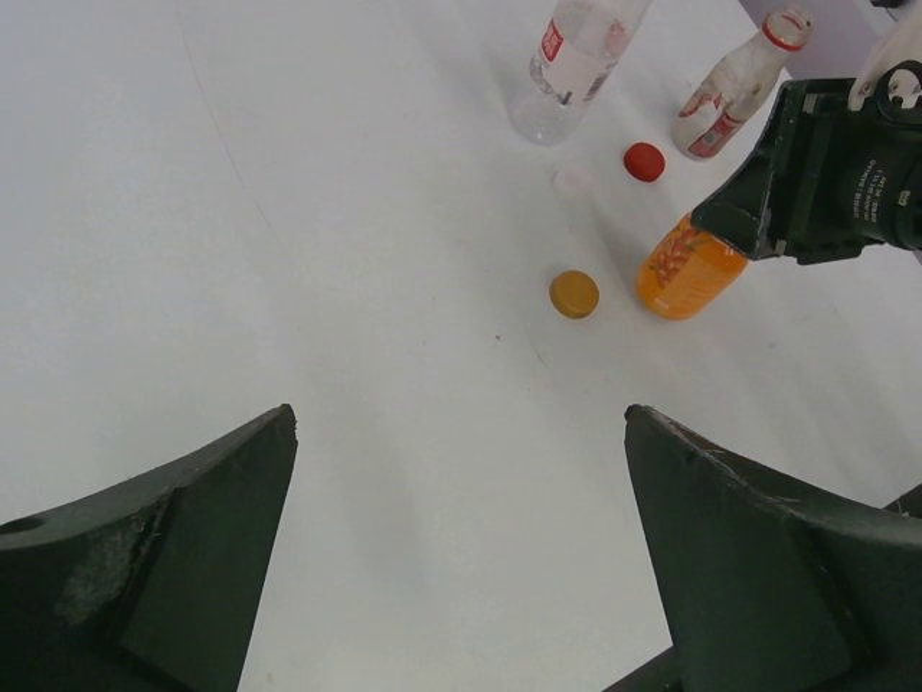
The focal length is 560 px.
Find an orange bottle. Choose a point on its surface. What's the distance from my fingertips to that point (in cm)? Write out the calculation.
Where the fingertips would meet: pixel (458, 417), depth ≈ 14.9 cm
Orange bottle: pixel (689, 267), depth ≈ 42.6 cm
Ahead = object depth − fingertip depth = 42.6 − 14.9 = 27.7 cm
Right of the fingertips ≈ 17.1 cm
Down from the fingertips ≈ -8.1 cm
Distance = √(ahead² + right² + down²) = √(27.7² + 17.1² + (-8.1)²) = 33.5 cm
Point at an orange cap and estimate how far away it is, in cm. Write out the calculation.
Location: (574, 291)
Edges: (574, 271), (574, 317)
Size in pixels = 317 − 271 = 46 px
Actual size ≈ 4.0 cm
Distance = focal length × actual size ÷ size in pixels = 560 × 4.0 ÷ 46 = 48.7 cm
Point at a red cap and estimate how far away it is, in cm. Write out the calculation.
Location: (644, 162)
Edges: (630, 147), (659, 175)
Size in pixels = √((659 − 630)² + (175 − 147)²) = 40 px
Actual size ≈ 3.9 cm
Distance = focal length × actual size ÷ size in pixels = 560 × 3.9 ÷ 40 = 54.6 cm
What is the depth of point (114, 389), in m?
0.349
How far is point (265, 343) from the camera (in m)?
0.386
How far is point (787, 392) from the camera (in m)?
0.500
